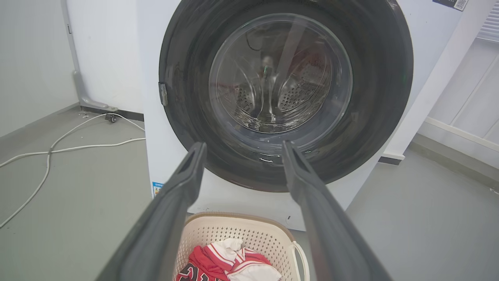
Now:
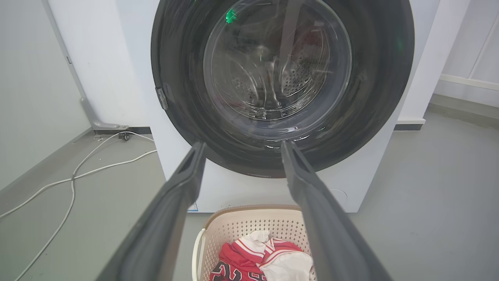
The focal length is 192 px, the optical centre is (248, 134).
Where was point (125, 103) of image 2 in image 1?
[119, 85]
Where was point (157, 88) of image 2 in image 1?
[160, 83]
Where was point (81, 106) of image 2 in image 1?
[73, 79]
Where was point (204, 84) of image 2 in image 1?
[207, 86]
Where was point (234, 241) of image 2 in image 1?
[206, 245]
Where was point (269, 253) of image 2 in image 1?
[239, 263]
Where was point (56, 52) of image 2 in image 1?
[59, 20]
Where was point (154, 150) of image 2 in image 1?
[140, 138]
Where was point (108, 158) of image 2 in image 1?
[91, 137]
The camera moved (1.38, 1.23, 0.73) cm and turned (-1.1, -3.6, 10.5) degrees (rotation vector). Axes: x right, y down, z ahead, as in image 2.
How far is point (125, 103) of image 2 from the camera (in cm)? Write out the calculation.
Match in image 1: (119, 85)
Lens distortion: small
Without the rotation = (119, 85) rotated by (1.1, 3.6, -10.5) degrees = (129, 106)
Disparity in x = 129 − 125 = 4 px, too small to triangulate
Estimated depth ≈ 108.1 cm
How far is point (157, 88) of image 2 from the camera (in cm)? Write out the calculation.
Match in image 1: (160, 83)
Lens distortion: small
Without the rotation = (160, 83) rotated by (1.1, 3.6, -10.5) degrees = (166, 96)
Disparity in x = 166 − 157 = 9 px, too small to triangulate
Estimated depth ≈ 39.3 cm
